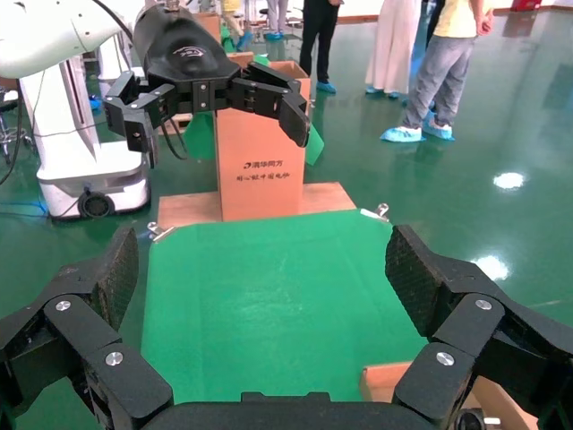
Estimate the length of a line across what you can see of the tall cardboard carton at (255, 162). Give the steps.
True size ≈ 40.3 cm
Opposite edges: (217, 165), (304, 159)
Size in the image = √((304 - 217)² + (165 - 159)²) = 87 px
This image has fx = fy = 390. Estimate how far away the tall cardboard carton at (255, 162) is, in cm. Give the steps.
Depth = focal length × true size / size in the image = 390 × 40.3 / 87 = 180.7 cm
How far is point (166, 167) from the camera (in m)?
2.62
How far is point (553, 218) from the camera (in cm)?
197.2
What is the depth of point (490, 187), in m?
2.24
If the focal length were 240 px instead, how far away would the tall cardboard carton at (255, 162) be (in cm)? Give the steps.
Depth = focal length × true size / size in the image = 240 × 40.3 / 87 = 111.2 cm
